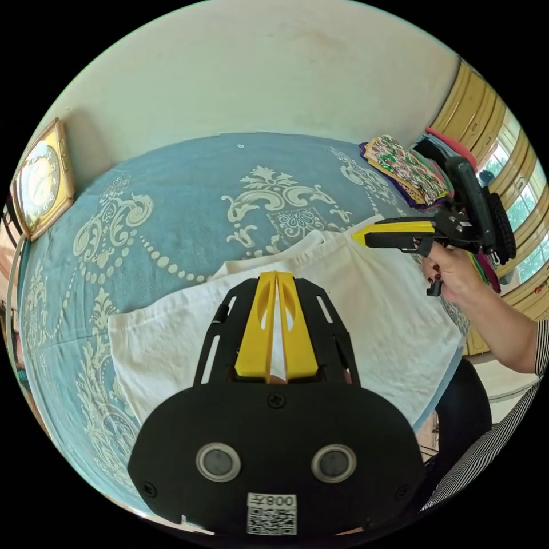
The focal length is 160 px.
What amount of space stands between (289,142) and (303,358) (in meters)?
0.773

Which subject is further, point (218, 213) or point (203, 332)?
point (218, 213)

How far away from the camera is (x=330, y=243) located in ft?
1.048

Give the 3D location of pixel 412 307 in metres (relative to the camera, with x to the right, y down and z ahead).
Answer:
(0.338, 0.069, 0.308)

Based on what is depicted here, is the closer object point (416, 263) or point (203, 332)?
point (203, 332)

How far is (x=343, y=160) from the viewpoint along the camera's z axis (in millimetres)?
565

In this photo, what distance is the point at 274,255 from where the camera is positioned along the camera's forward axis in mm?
296

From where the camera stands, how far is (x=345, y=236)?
34.2 cm

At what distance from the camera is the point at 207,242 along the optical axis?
0.952 ft

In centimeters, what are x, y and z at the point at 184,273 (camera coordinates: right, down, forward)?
(-16.2, -1.1, 25.9)

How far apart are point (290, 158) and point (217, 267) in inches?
18.55

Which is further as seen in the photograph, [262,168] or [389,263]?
[262,168]

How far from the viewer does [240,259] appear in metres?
0.289

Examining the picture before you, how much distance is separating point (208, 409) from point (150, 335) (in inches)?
9.33

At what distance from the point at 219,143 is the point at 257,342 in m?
0.672

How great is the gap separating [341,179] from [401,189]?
1.264 feet

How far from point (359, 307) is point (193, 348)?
0.973 feet

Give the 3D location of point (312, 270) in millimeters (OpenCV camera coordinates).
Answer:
(68, -17, 291)

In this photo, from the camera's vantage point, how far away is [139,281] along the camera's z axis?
23.6cm

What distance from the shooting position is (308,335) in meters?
0.075

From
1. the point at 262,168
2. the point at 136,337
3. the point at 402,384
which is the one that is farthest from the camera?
the point at 262,168

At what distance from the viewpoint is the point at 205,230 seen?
0.981 ft

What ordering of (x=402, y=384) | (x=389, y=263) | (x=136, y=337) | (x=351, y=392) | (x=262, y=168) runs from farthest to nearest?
(x=262, y=168), (x=389, y=263), (x=402, y=384), (x=136, y=337), (x=351, y=392)
